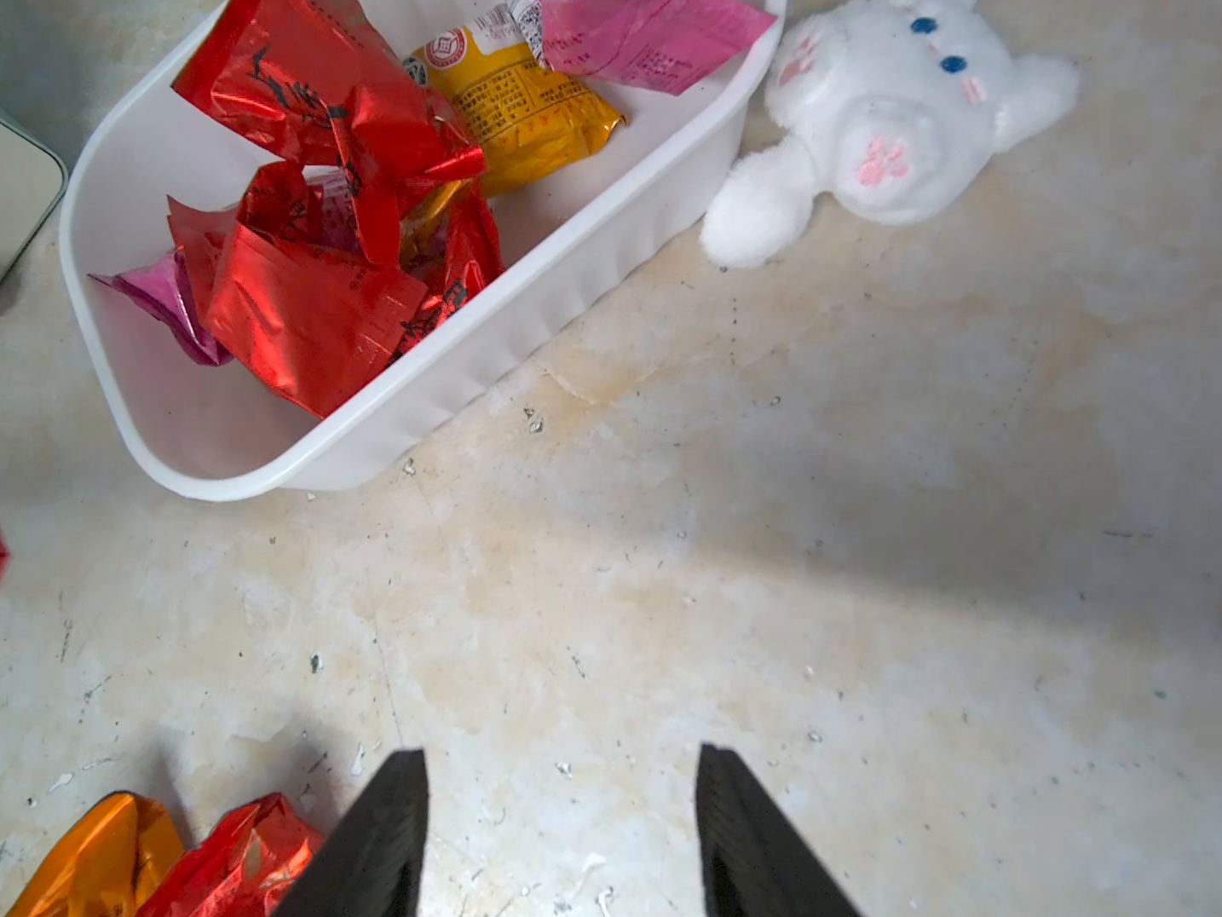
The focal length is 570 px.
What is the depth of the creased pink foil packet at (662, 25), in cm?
15.0
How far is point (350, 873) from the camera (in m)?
0.070
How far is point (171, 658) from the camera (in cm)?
24.4
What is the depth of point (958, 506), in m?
0.182
